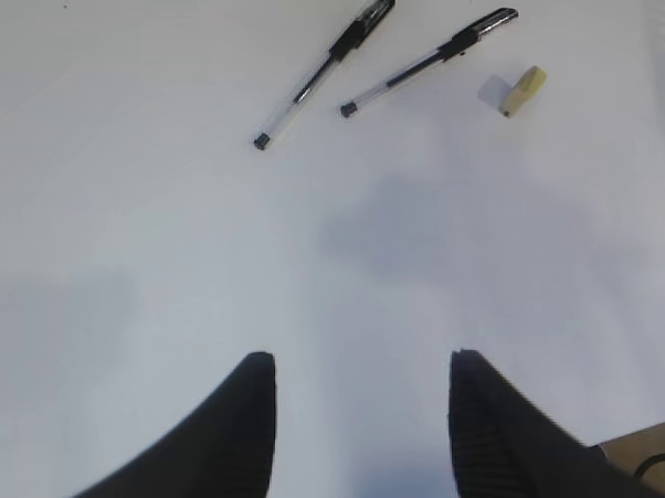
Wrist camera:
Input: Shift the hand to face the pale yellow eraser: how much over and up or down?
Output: 4.4in to the right, 1.9in up
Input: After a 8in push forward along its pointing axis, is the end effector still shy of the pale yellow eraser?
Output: Yes
